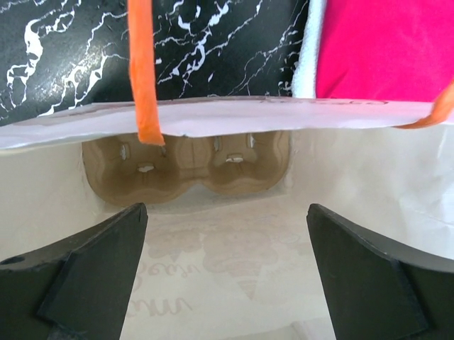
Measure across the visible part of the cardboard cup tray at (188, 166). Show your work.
Real size ≈ 21.9 cm
Opposite edges: (86, 174), (290, 152)
Size in pixels = √((290 − 86)² + (174 − 152)²) = 205 px
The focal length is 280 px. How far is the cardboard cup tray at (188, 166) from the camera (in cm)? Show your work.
Depth = focal length × real size / size in pixels = 280 × 21.9 / 205 = 29.9 cm
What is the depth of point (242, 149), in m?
0.35
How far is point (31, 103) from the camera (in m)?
0.29
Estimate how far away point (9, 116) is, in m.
0.29
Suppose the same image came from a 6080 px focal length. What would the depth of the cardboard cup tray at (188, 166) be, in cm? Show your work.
Depth = focal length × real size / size in pixels = 6080 × 21.9 / 205 = 649.5 cm
